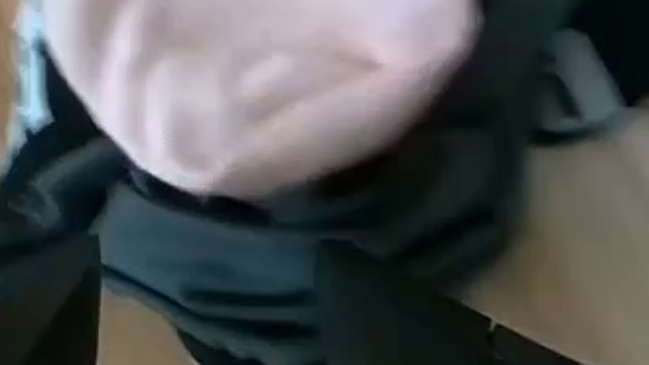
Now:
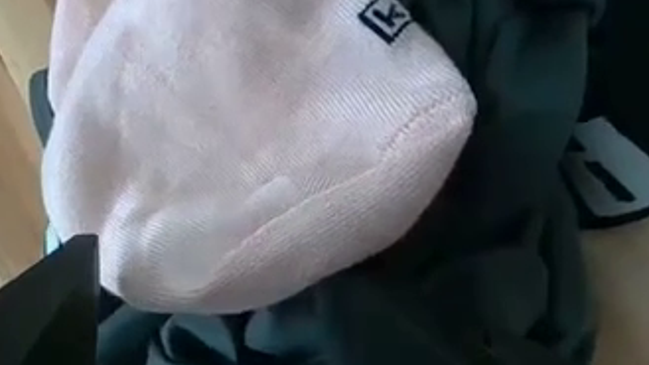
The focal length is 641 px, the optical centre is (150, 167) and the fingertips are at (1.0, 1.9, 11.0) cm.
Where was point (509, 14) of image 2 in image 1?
out of view
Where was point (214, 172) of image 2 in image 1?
[218, 30]
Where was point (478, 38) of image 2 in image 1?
out of view
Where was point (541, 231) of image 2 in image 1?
[507, 127]
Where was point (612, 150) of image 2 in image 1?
[579, 71]
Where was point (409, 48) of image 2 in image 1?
out of view
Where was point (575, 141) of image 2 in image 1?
[546, 52]
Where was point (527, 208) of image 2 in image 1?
[497, 99]
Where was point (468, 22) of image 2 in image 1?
out of view
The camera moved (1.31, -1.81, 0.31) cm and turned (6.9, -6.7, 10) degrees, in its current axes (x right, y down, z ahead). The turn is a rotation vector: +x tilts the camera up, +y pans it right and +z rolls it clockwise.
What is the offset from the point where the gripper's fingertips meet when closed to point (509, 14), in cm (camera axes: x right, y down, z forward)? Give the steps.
In image 1: out of view, so can't triangulate
Estimated depth ≈ 11.1 cm
Right of the camera = (x - centre x) × depth / focal length = (509 - 150) × 11.1 / 641 = 6.2 cm
Down from the camera = (y - centre y) × depth / focal length = (14 - 167) × 11.1 / 641 = -2.6 cm
From the fingertips = (right, down, depth) - fingertips = (6.2, -2.6, 11.1) - (1.0, 1.9, 11.0) = (5.2, -4.5, 0.1) cm
Would the fingertips close on that exact spot? no
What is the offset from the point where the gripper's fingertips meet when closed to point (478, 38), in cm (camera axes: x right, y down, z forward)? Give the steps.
In image 1: out of view, so can't triangulate
Estimated depth ≈ 11.1 cm
Right of the camera = (x - centre x) × depth / focal length = (478 - 150) × 11.1 / 641 = 5.7 cm
Down from the camera = (y - centre y) × depth / focal length = (38 - 167) × 11.1 / 641 = -2.2 cm
From the fingertips = (right, down, depth) - fingertips = (5.7, -2.2, 11.1) - (1.0, 1.9, 11.0) = (4.7, -4.1, 0.1) cm
Would the fingertips close on that exact spot? no
